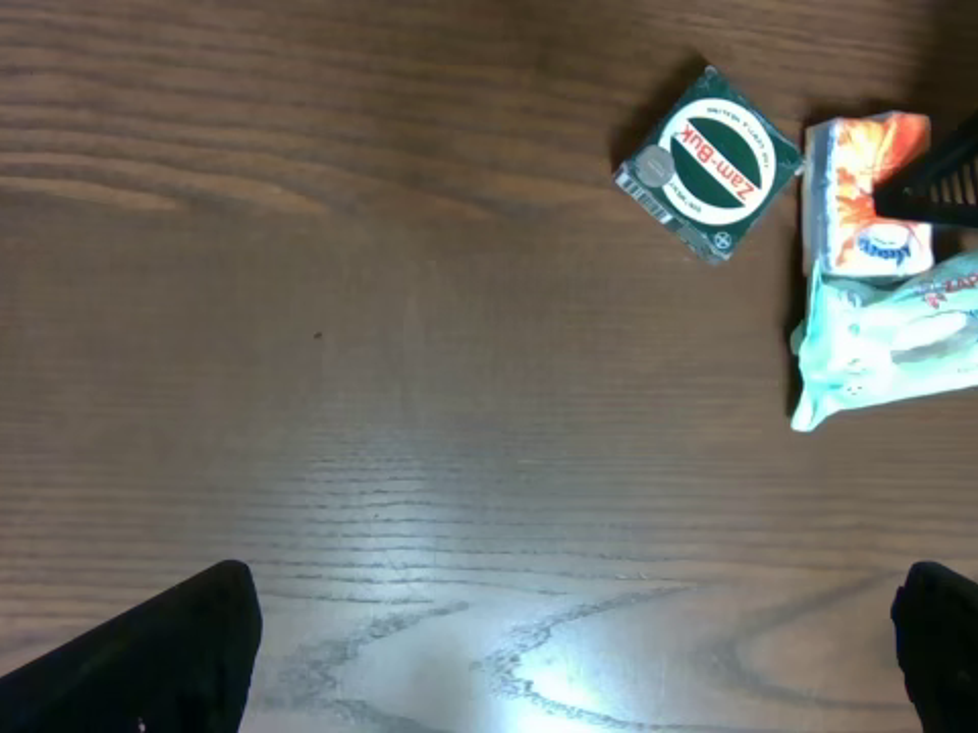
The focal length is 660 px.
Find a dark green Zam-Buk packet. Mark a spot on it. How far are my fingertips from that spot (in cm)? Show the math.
Where the fingertips would meet: at (565, 601), depth ≈ 9.5 cm
Dark green Zam-Buk packet: at (714, 165), depth ≈ 29.7 cm
Ahead = object depth − fingertip depth = 29.7 − 9.5 = 20.2 cm
Right of the fingertips ≈ 6.5 cm
Down from the fingertips ≈ -12.4 cm
Total distance = √(ahead² + right² + down²) = √(20.2² + 6.5² + (-12.4)²) = 24.6 cm
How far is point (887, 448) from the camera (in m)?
0.345
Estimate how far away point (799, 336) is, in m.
0.315
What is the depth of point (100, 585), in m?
0.291
